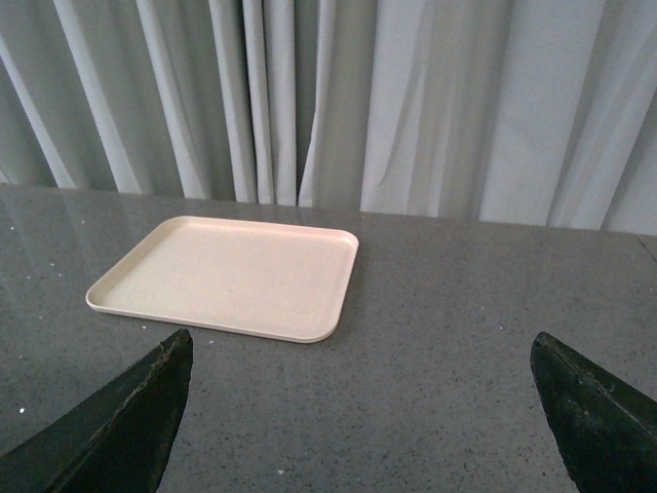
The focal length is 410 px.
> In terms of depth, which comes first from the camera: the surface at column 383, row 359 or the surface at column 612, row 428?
Pretty sure it's the surface at column 612, row 428.
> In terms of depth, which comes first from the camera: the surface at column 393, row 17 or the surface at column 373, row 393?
Pretty sure it's the surface at column 373, row 393.
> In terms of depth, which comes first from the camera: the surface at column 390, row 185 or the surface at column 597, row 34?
Pretty sure it's the surface at column 597, row 34.
